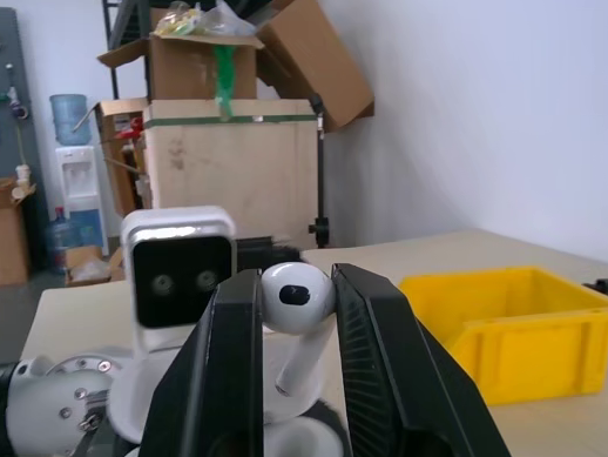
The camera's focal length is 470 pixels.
(1) How far apart, point to point, are the surface at <295, 11> and the earbud located at <297, 307>? Round it.
Solution: 1.08 m
(2) Determine whether the earbud located at <297, 307> is positioned at a distance of less than 0.2 m from the camera.
Solution: Yes
(3) Which has the larger depth value, the surface at <515, 306> or the surface at <378, 383>?
Solution: The surface at <515, 306>
(4) Between the surface at <79, 388> and the surface at <295, 11>, which is further from where the shot was taken?
Solution: The surface at <295, 11>
(5) The surface at <295, 361> — depth? Round it.
Solution: 0.11 m
(6) Who's farther from the camera here, the surface at <26, 405> or the surface at <303, 336>?
Solution: The surface at <26, 405>
